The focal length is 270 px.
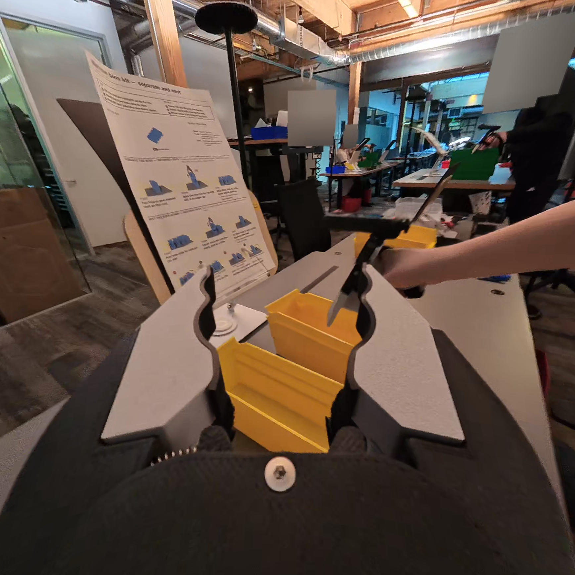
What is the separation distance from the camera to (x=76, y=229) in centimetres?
363.7

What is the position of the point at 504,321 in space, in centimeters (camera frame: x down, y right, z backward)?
(8.9, 56.8, -69.3)

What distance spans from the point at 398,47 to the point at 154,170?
21.127 feet

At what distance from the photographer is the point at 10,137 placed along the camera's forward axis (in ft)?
9.819

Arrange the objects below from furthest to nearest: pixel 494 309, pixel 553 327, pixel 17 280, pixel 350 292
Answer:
1. pixel 17 280
2. pixel 553 327
3. pixel 494 309
4. pixel 350 292

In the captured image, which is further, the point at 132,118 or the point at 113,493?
the point at 132,118

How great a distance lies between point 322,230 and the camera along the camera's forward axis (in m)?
1.572

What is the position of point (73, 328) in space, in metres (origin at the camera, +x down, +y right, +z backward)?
(0.310, -1.613, -2.012)

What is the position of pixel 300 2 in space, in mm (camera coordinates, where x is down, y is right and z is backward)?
(-4201, 193, -3941)

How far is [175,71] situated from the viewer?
2.606 m

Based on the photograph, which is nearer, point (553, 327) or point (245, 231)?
point (245, 231)

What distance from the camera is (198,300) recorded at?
10.4cm

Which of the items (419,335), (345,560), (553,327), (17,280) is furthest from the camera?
(17,280)

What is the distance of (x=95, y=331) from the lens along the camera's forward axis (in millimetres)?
1960

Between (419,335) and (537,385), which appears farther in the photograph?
(537,385)

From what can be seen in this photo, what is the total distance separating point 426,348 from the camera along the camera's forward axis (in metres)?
0.082

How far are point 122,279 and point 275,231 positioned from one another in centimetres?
191.0

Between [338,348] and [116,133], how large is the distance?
1.680ft

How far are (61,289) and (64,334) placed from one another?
584mm

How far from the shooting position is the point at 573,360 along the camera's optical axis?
151.0cm

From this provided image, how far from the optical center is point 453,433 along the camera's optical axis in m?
0.060

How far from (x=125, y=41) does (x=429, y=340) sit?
508.4 centimetres
